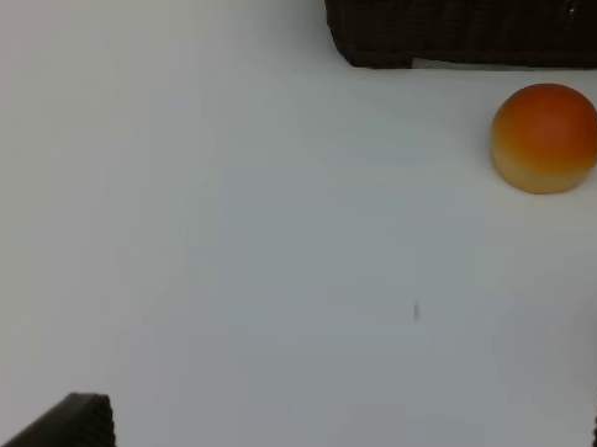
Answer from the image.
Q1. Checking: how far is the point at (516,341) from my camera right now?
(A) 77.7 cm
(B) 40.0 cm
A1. (B)

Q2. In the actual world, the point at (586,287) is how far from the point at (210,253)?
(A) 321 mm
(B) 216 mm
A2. (B)

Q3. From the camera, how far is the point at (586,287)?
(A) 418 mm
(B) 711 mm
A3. (A)

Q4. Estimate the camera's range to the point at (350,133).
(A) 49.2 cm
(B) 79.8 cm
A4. (A)

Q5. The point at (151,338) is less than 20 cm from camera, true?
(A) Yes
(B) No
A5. (B)

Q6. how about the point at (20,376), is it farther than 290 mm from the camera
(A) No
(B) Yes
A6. (B)

